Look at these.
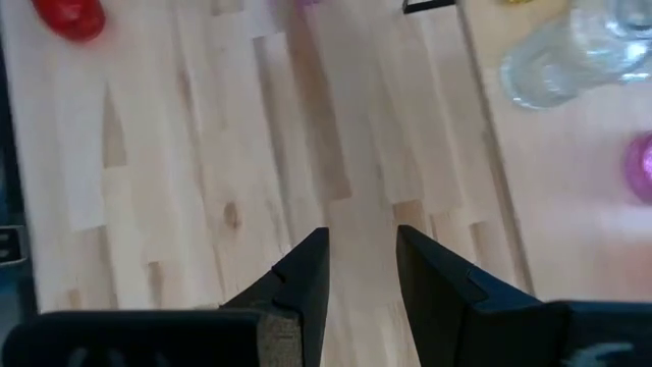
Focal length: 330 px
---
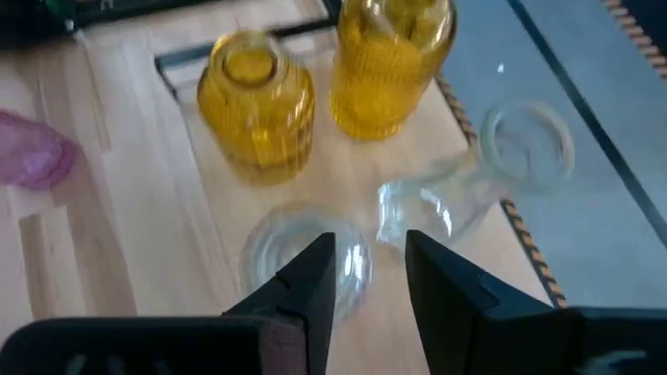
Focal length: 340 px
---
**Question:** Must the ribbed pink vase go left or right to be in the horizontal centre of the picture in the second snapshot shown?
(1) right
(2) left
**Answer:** 1

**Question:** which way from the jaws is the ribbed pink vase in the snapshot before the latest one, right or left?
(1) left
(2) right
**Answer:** 2

